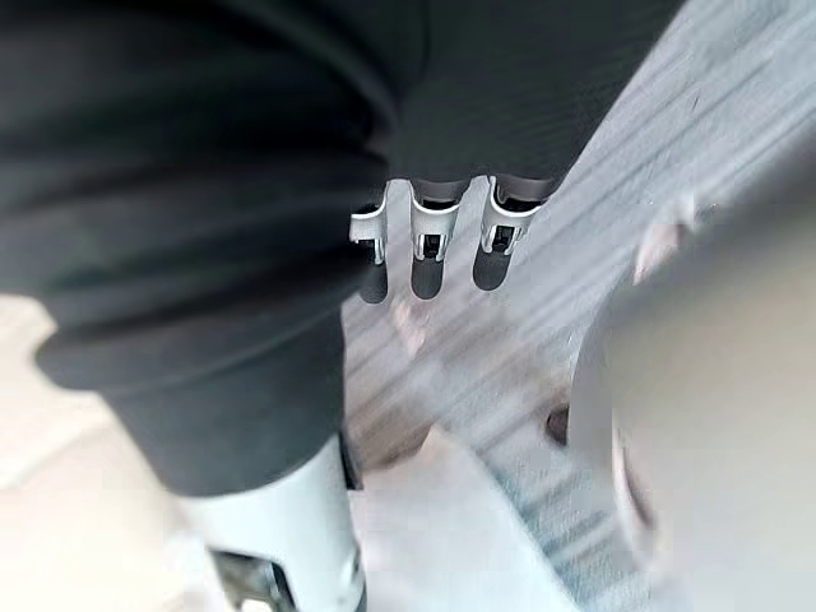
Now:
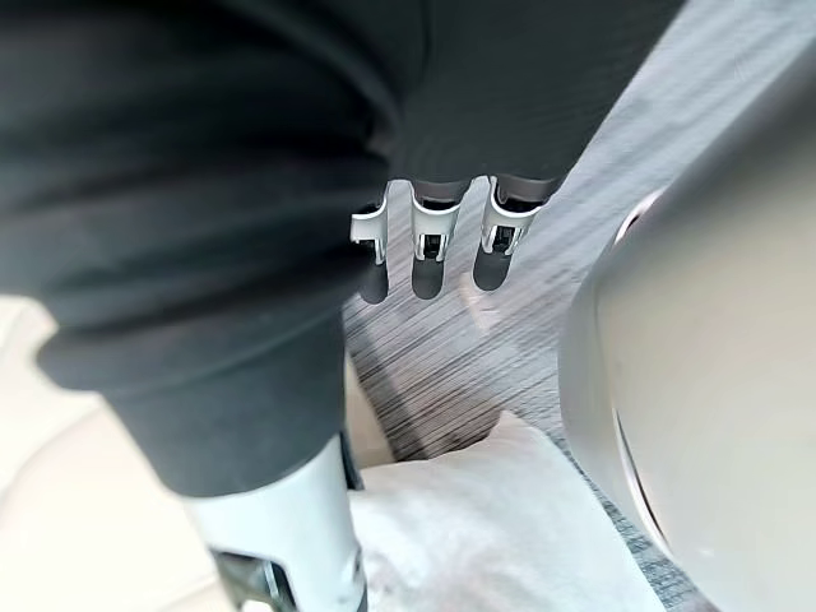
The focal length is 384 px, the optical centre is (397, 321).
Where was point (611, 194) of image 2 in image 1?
hidden
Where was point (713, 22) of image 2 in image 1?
hidden
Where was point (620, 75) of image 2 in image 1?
on the gripper
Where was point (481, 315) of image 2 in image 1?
[407, 338]
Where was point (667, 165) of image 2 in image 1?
hidden
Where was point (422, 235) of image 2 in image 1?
on the gripper
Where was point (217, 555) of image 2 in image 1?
on the gripper
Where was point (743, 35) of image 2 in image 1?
hidden
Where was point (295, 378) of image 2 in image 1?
on the gripper
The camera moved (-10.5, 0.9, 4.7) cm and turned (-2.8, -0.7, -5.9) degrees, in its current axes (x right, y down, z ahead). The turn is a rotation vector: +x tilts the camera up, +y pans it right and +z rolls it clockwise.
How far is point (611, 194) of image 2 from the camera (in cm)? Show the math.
Same point in image 1: hidden, so can't triangulate
Depth ~ 53.9 cm
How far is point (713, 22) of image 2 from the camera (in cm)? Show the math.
Same point in image 1: hidden, so can't triangulate
Depth ~ 52.4 cm
